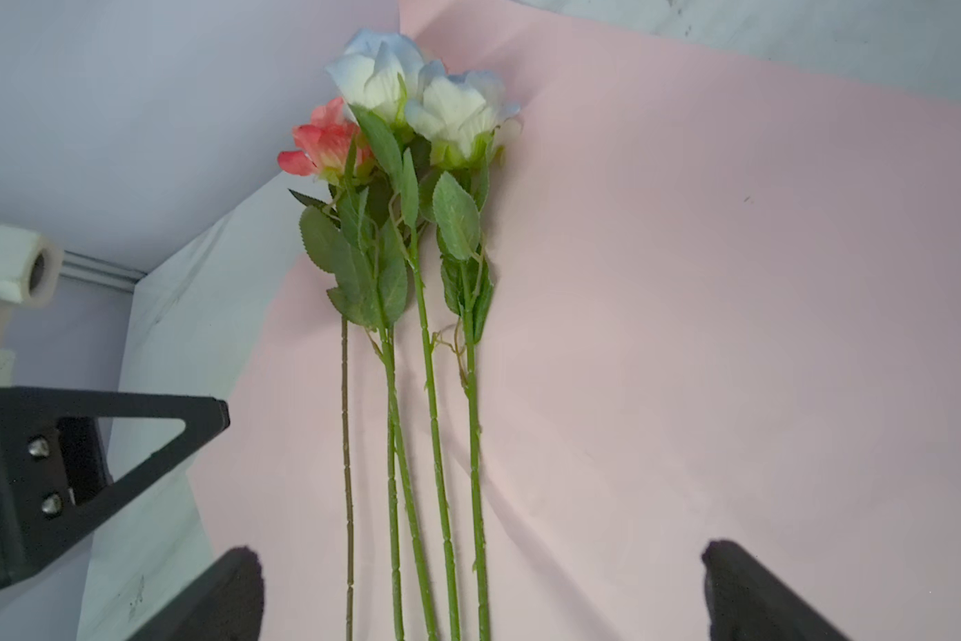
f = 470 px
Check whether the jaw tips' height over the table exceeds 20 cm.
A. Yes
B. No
B.
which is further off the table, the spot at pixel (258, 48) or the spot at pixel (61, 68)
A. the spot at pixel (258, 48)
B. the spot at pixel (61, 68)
B.
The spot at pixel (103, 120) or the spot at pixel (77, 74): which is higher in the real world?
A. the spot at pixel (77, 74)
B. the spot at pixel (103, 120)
A.
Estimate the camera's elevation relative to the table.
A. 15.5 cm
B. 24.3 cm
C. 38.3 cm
B.
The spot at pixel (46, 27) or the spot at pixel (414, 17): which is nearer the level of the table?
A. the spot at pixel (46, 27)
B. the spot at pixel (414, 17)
B.
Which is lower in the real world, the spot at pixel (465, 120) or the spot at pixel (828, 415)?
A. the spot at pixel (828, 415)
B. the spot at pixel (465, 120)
A.
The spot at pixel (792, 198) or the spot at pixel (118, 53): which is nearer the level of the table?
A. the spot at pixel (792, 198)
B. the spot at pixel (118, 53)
A.
